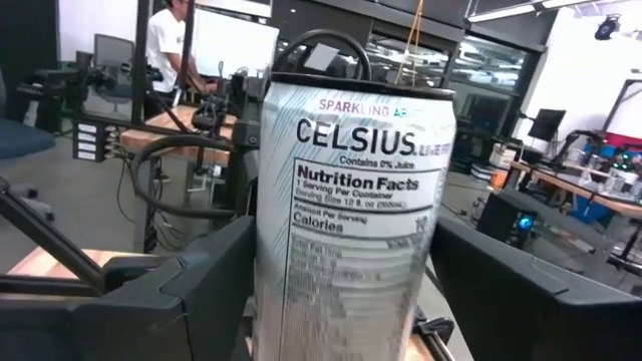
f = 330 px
To point right at the white can, the image-frame shift for the gripper is up.
